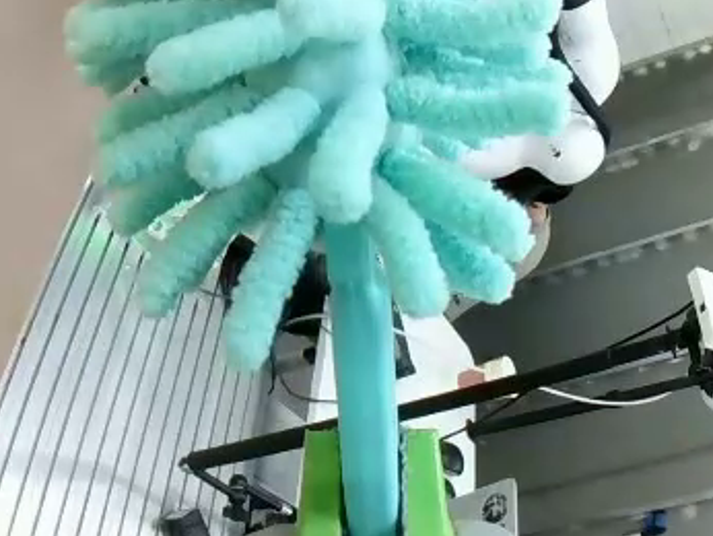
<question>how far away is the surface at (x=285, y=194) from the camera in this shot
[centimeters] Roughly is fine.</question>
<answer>11 cm</answer>
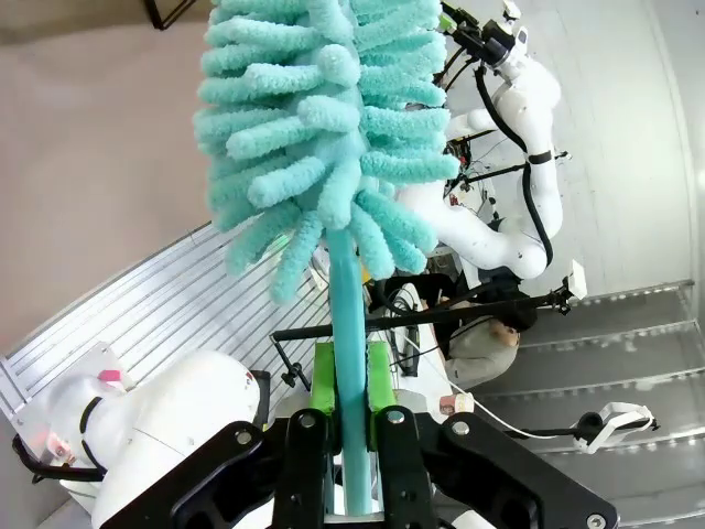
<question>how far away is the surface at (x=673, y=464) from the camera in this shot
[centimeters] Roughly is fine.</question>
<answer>185 cm</answer>
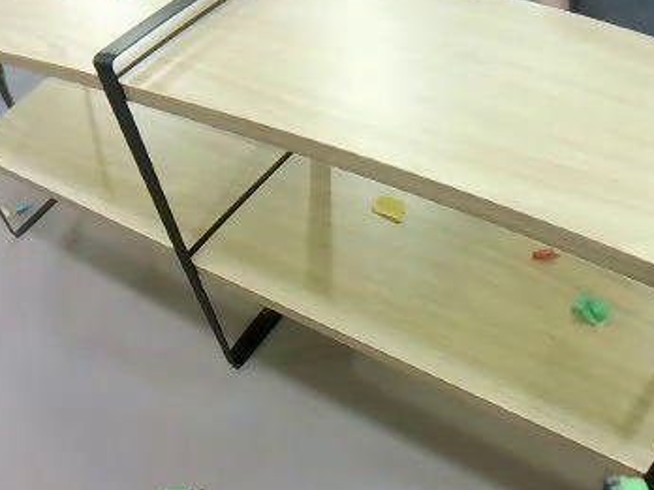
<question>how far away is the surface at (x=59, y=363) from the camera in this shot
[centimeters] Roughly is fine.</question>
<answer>72 cm</answer>
